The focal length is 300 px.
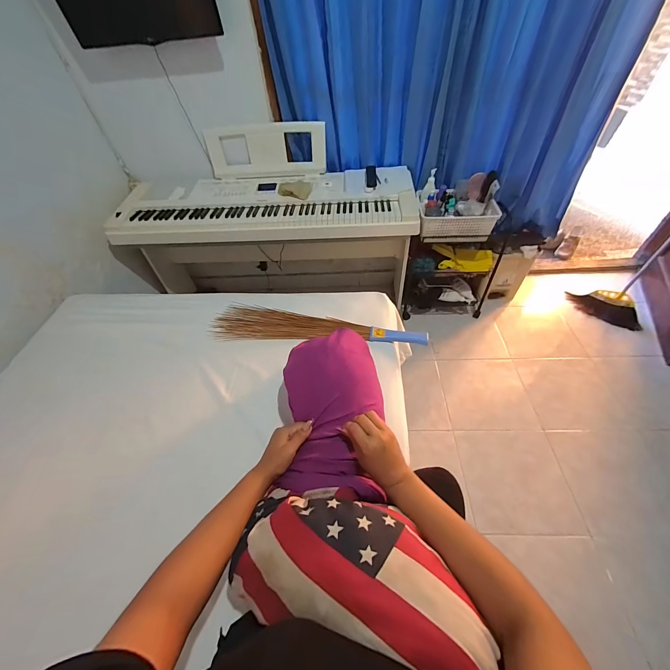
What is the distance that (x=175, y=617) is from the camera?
0.34 m

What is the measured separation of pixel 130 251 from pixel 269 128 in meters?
0.90

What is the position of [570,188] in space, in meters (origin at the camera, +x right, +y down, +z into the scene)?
(1.154, -0.720, 1.466)

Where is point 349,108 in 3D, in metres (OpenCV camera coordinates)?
(0.063, -0.995, 1.312)

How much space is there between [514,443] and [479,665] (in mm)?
1237

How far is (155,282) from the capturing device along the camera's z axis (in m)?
1.68

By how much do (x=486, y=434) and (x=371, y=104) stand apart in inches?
61.00

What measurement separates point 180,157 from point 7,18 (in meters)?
0.62

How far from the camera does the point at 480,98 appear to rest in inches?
48.87

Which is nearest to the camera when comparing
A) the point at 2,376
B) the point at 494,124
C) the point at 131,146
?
the point at 2,376

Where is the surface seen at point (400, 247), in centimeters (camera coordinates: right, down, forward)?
(34.8, -46.9, 159.8)

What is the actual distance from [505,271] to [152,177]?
198.1cm

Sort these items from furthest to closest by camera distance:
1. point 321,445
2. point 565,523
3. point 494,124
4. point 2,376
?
point 494,124 > point 565,523 > point 2,376 > point 321,445

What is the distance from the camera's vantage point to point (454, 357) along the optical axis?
165.1 cm

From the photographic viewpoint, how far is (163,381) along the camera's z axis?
3.395 ft

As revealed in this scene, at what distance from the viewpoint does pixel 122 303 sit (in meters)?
1.20

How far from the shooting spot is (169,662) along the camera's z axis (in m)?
0.32

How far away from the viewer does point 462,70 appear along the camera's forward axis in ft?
3.81

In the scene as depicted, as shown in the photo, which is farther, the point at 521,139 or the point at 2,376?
the point at 521,139

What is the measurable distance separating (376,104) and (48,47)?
4.307 ft

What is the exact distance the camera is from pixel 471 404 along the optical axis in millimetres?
1469

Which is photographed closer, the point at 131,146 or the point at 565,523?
the point at 565,523
